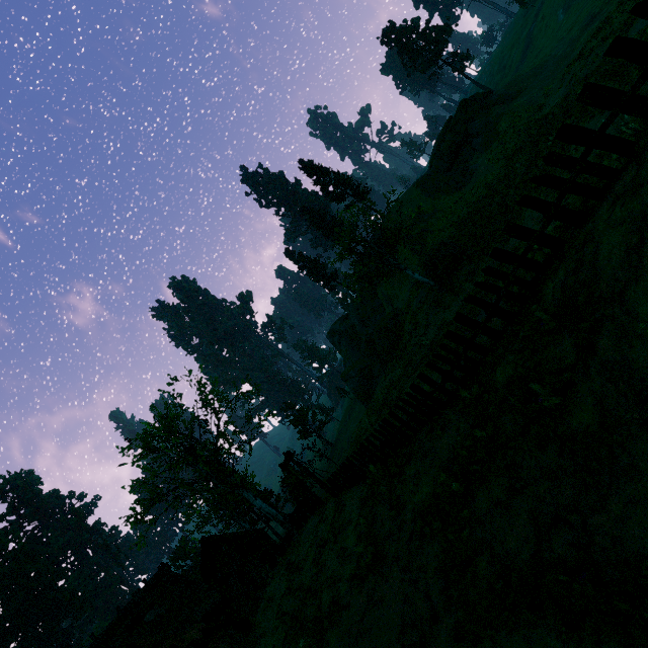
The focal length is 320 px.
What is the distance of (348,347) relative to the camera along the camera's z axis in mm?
53562

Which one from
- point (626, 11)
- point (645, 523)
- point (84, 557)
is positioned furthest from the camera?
point (84, 557)

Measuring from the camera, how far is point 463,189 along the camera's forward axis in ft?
114

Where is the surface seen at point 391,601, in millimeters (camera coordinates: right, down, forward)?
(1835, 7573, 8828)

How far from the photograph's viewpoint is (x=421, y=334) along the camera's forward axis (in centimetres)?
2644

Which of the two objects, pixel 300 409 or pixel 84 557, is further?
pixel 84 557

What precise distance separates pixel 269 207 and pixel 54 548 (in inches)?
3411

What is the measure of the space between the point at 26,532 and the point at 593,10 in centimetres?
11860

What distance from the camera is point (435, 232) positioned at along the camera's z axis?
36.7m

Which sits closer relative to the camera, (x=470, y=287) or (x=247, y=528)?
(x=470, y=287)

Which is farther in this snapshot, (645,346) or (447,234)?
(447,234)

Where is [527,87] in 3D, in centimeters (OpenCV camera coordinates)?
(2030, -2365, 3241)

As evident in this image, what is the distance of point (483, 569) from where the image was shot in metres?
6.50

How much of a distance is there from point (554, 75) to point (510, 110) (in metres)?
3.74

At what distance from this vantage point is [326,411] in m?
67.1

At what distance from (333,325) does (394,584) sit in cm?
5256

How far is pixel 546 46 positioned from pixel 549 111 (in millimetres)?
31588

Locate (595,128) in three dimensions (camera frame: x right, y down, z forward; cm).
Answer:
(1339, -965, 1595)

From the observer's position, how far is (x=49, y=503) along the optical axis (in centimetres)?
7331

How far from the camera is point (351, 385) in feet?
139

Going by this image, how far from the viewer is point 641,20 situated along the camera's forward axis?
1869cm

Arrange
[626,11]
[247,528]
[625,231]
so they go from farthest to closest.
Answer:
[247,528] > [626,11] > [625,231]

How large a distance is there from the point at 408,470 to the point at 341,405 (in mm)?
65173
